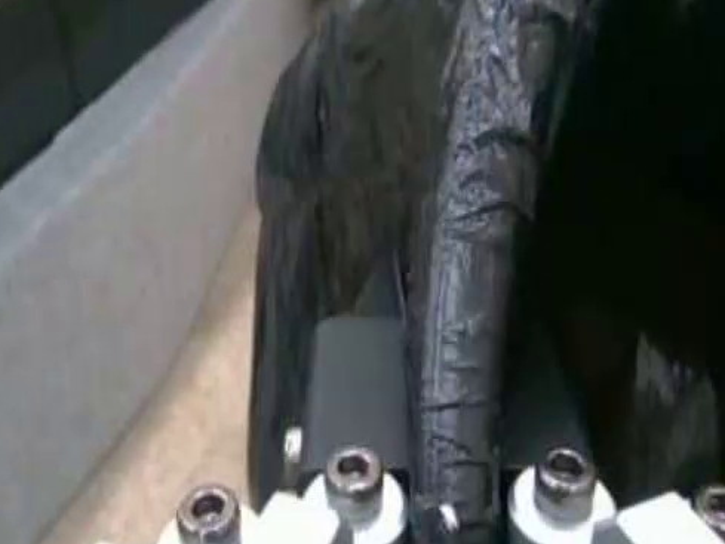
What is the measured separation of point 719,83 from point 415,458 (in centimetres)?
13.6

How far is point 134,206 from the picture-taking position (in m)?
0.547

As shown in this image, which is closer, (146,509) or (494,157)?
(494,157)

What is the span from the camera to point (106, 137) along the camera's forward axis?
0.523 m

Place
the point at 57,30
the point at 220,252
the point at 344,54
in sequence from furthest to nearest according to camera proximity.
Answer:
the point at 220,252
the point at 57,30
the point at 344,54

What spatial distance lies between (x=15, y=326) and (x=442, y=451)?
1.381 feet

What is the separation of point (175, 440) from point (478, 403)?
515 millimetres

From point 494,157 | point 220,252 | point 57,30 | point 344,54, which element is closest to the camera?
point 494,157

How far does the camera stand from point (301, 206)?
0.171 m

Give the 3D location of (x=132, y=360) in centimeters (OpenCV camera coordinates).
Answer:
(-18.2, 5.3, 57.0)

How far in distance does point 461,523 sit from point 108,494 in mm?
499

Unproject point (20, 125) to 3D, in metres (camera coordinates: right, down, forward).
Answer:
(-0.222, -0.071, 0.467)

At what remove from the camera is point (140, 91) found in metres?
0.566

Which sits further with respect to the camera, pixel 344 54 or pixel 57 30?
pixel 57 30

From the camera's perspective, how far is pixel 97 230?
1.672 ft

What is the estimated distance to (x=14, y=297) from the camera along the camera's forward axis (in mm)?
445

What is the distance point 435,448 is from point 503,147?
0.107 ft

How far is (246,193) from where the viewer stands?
77.2cm

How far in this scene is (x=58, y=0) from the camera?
0.485 m

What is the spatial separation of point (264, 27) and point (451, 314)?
2.397 ft

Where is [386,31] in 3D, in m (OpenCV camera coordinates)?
(0.004, -0.035, 0.141)

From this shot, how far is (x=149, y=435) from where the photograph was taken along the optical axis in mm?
580

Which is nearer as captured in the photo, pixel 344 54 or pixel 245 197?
pixel 344 54
